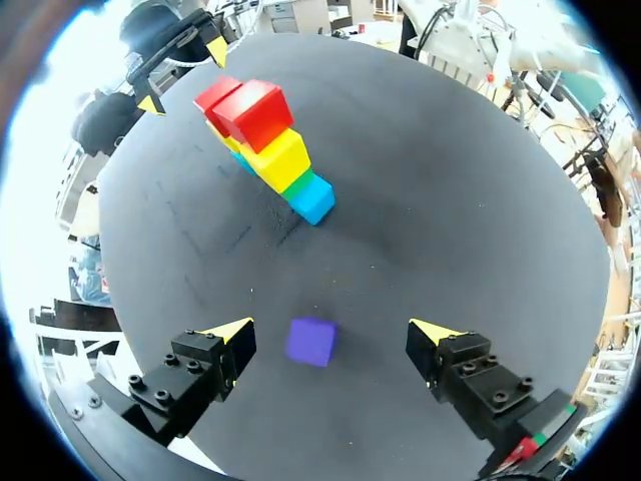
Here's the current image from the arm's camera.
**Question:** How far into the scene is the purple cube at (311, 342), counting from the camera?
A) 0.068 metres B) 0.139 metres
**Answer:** B

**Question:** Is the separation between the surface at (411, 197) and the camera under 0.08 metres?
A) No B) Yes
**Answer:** A

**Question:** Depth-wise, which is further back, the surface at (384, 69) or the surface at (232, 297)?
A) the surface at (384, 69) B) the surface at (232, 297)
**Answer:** A

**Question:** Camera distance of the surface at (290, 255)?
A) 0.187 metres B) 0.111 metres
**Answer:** A

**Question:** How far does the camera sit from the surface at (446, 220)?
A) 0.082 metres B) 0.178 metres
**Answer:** B

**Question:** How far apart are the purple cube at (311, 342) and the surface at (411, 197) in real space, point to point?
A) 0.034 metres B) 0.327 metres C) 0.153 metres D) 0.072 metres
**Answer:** C

